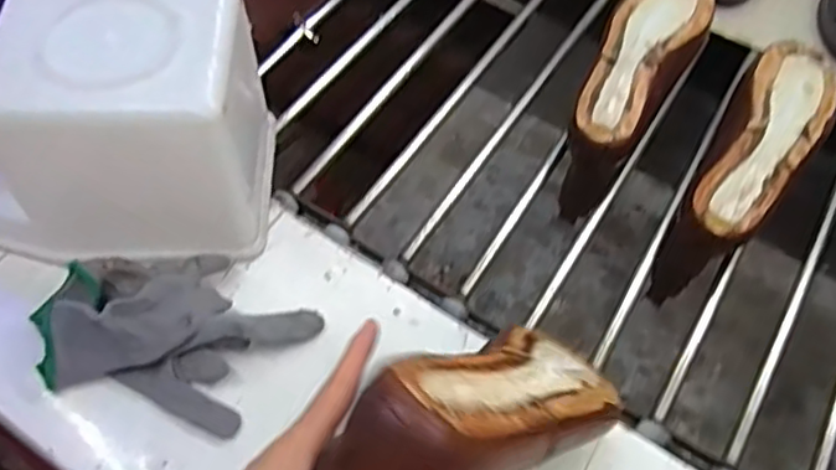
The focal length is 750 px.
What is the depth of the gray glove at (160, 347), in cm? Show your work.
Edges: (69, 266), (316, 337)
True span ≈ 17.4 cm
Span in pixels = √((316 - 69)² + (337 - 266)²) = 257 px
Depth = focal length · true span / span in pixels = 750 · 17.4 / 257 = 50.8 cm
